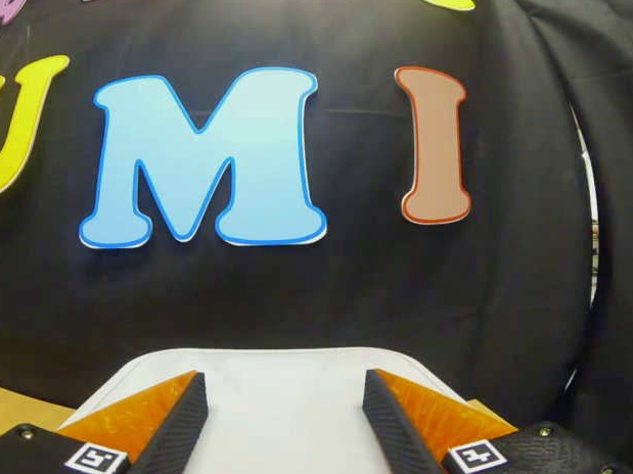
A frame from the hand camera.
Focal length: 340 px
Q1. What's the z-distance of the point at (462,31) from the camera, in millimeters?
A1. 522 mm

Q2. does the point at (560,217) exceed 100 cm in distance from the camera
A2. no

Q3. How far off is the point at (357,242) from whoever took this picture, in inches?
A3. 18.9 in

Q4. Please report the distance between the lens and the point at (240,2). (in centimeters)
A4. 43.3 cm

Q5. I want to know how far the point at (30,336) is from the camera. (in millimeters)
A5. 361 mm

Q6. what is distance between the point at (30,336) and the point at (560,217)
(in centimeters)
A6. 103.7 cm

